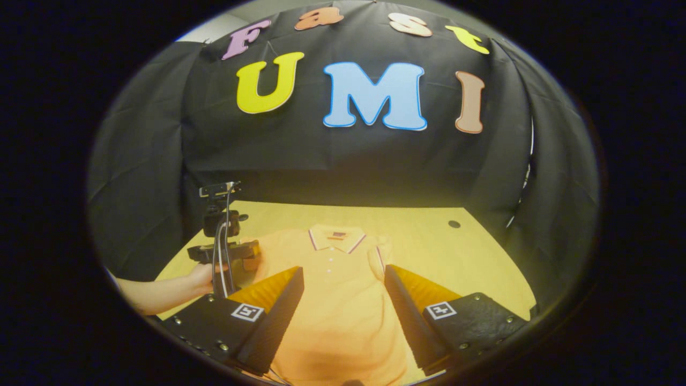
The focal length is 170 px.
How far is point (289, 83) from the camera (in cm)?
46.6
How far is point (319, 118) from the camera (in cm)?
52.8
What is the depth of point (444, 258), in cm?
39.9
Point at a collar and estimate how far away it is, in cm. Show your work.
Position in the image: (336, 239)
Opposite edges: (309, 237), (361, 241)
Size in pixels = sqrt((361 - 309)^2 + (241 - 237)^2) = 52 px
True size: about 15.2 cm
Distance = focal length * true size / size in pixels = 170 * 15.2 / 52 = 49.7 cm
